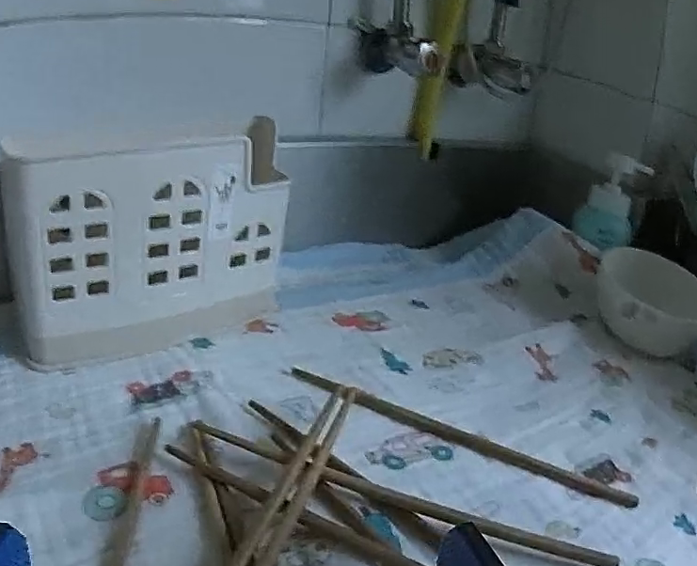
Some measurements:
Question: Of the spot at pixel 113,281 and the spot at pixel 677,214, which one is farther from the camera? Reply in plain English.
Answer: Comparing the spot at pixel 677,214 with the spot at pixel 113,281, the object at greater depth is the spot at pixel 677,214.

Question: please estimate depth for the spot at pixel 540,65
Use centimetres. Reply in plain English.
Answer: The spot at pixel 540,65 is at a depth of 67.2 centimeters.

Question: State how much farther from the camera the spot at pixel 512,141 is than the spot at pixel 593,205. Use centimetres. Reply in plain English.
Answer: Along the optical axis, the spot at pixel 512,141 lies beyond the spot at pixel 593,205 by 11.9 centimeters.

Question: how far behind the spot at pixel 380,542, depth-wise, is the spot at pixel 403,469? Use centimetres. Reply in plain English.
Answer: With the spot at pixel 380,542 set to zero depth, the spot at pixel 403,469 sits at 5.9 centimeters.

Question: How much is the distance from the spot at pixel 512,141 to the spot at pixel 403,469? Use centimetres. Reply in plain English.
Answer: The Euclidean distance from the spot at pixel 512,141 to the spot at pixel 403,469 measures 51.1 centimeters.

